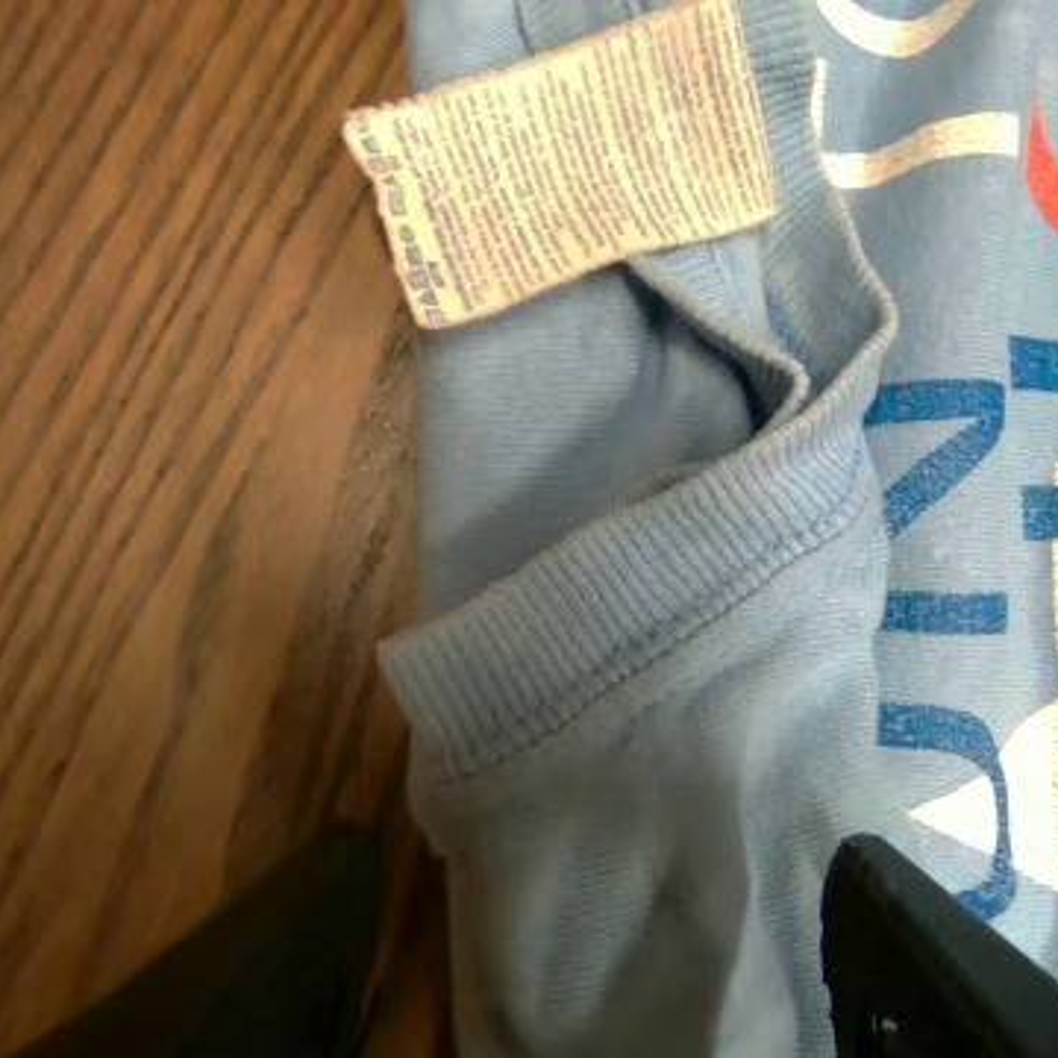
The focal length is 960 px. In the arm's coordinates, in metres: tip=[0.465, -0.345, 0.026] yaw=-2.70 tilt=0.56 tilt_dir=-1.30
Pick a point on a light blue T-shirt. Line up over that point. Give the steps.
Light blue T-shirt: at (988, 495)
Where the gripper would land: (589, 844)
Offset right in the image ≈ 0.053 m
Offset up in the image ≈ 0.042 m
Image right, in the arm's axes = (cos(yaw), sin(yaw)) = (cos(-2.70), sin(-2.70)) = (-0.904, -0.427)
Image up, in the arm's axes = (-sin(yaw), cos(yaw)) = (0.427, -0.904)
Move = offset right × image right + offset up × image up = 0.053 × (-0.904, -0.427) + 0.042 × (0.427, -0.904) = (-0.030, -0.061) m
Target = tip + move = (0.465, -0.345) + (-0.030, -0.061) = (0.435, -0.406) m
Distance to move = √((-0.030)² + (-0.061)²) = 0.068 m
Already lined up (within 0.02 m)? 0.068 ≥ 0.02, so no
